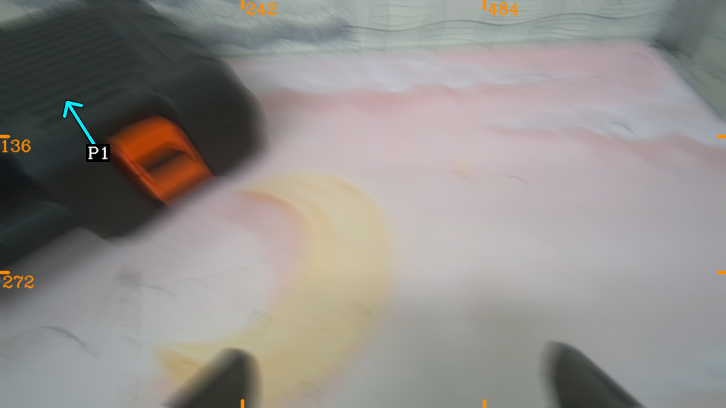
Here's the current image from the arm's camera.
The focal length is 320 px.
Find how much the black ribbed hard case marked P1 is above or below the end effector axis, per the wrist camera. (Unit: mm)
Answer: up by 40 mm
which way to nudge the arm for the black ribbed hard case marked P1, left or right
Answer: left
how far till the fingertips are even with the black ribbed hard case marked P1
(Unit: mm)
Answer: 141 mm
